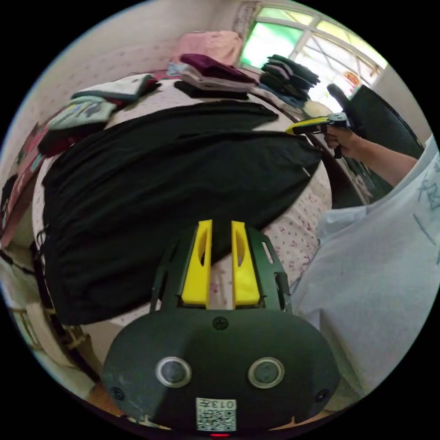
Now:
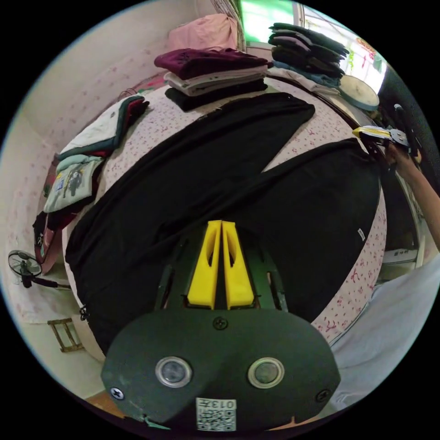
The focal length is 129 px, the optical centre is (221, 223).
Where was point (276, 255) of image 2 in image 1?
[256, 166]
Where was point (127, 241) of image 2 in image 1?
[140, 147]
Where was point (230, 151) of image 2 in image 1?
[224, 120]
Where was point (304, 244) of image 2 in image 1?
[272, 167]
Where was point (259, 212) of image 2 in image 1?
[244, 146]
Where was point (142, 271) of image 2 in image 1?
[153, 163]
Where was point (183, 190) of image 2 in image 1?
[194, 129]
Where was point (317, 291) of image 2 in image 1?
[289, 195]
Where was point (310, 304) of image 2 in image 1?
[287, 202]
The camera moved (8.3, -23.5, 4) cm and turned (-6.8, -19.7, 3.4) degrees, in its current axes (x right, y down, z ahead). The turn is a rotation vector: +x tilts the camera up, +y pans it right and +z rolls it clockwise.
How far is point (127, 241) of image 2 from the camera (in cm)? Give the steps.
Match in image 1: (140, 147)
Lens distortion: too large to triangulate
Depth ≈ 22.6 cm
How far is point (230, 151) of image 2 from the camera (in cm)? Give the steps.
Match in image 1: (224, 120)
Lens distortion: too large to triangulate
Depth ≈ 25.6 cm
